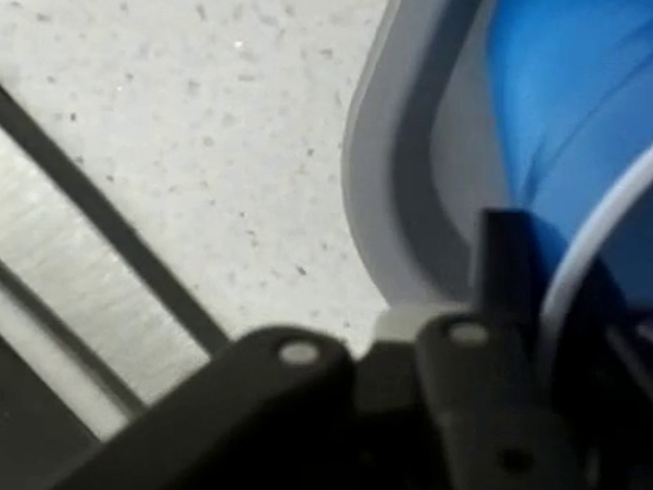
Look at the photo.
**Question:** I want to know how far point (381, 30) is from the camera.
[A] 5 cm [B] 11 cm [C] 25 cm
**Answer:** [C]

**Question:** does the camera sit more than 7 cm from point (541, 321)
[A] Yes [B] No
**Answer:** [A]

**Question:** What's the z-distance of point (58, 376) from the camera?
[A] 15 cm [B] 29 cm
**Answer:** [B]

**Question:** How far from the camera would you say point (409, 234) is?
[A] 88 cm [B] 48 cm [C] 27 cm
**Answer:** [C]

**Question:** So how far is point (409, 234) from point (381, 30)?
[A] 5 cm [B] 3 cm [C] 8 cm [D] 2 cm
**Answer:** [A]

**Question:** Distance of point (299, 304) from the lens?
[A] 43 cm [B] 29 cm
**Answer:** [B]

**Question:** Work out how far point (541, 321) is from point (386, 168).
[A] 8 cm [B] 4 cm [C] 6 cm [D] 12 cm
**Answer:** [D]

